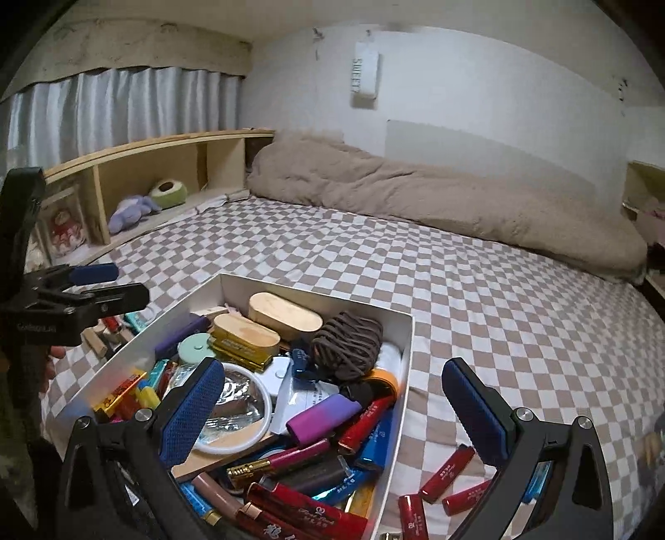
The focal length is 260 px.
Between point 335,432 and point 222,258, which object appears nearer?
point 335,432

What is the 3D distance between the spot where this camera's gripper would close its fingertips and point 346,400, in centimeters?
8.1

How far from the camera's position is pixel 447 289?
53.0 centimetres

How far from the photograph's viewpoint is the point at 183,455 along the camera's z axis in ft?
0.201

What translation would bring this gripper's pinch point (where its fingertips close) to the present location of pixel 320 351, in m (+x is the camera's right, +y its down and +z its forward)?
(-0.013, 0.022, 0.094)

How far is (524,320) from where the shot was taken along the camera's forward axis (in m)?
0.436

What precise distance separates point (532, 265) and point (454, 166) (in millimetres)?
607

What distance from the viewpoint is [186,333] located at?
0.258 m

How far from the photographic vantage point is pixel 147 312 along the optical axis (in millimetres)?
393

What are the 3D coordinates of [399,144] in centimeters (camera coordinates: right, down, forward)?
(30.7, -67.5, 106.3)

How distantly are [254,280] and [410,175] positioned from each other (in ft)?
2.862

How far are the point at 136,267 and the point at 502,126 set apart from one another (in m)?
1.484

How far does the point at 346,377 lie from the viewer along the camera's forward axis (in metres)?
0.215

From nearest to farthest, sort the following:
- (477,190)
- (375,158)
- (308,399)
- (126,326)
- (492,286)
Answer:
1. (308,399)
2. (126,326)
3. (492,286)
4. (477,190)
5. (375,158)

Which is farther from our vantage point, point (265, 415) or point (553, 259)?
point (553, 259)

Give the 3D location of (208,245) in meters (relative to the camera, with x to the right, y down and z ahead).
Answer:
(-0.350, -0.113, 0.644)

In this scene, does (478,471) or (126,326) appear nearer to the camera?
(478,471)

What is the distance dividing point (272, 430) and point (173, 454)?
0.400 ft

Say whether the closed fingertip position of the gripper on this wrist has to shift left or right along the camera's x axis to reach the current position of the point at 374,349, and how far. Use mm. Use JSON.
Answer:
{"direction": "right", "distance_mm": 38}

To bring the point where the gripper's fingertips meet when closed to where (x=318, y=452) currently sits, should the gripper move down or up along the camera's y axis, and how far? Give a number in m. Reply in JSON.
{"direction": "down", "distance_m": 0.082}

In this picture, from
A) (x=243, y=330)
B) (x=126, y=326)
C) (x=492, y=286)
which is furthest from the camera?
(x=492, y=286)

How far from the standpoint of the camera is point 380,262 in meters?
0.617

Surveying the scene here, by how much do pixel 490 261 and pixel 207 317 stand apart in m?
0.745

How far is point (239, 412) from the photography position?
7.10 inches

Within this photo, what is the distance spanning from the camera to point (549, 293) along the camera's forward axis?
52.8cm

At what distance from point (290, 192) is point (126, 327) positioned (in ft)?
2.668

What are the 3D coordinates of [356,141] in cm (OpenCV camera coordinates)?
(11.0, -71.6, 112.9)
